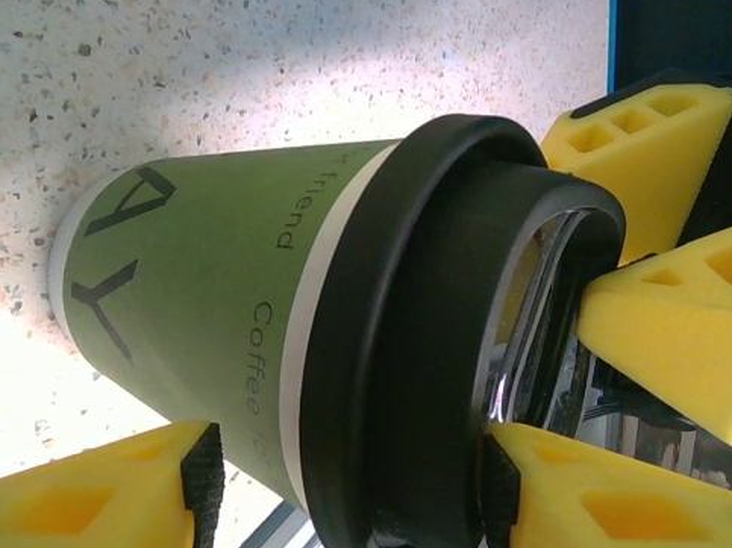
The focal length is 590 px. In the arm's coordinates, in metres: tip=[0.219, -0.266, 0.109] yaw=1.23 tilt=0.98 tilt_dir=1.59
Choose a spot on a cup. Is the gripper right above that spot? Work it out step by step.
Cup: at (217, 312)
Spot straight below the gripper: (345, 451)
Offset right in the image ≈ -0.002 m
Offset up in the image ≈ 0.018 m
Image right, in the arm's axes = (cos(yaw), sin(yaw)) = (cos(1.23), sin(1.23)) = (0.334, 0.942)
Image up, in the arm's axes = (-sin(yaw), cos(yaw)) = (-0.942, 0.334)
Move = offset right * image right + offset up * image up = -0.002 * (0.334, 0.942) + 0.018 * (-0.942, 0.334) = (-0.018, 0.004) m
New position = tip + move = (0.219, -0.266) + (-0.018, 0.004) = (0.201, -0.262) m
Distance to move = sqrt((-0.018)^2 + 0.004^2) = 0.018 m
Lined up (within 0.02 m)? 0.018 < 0.02, so yes
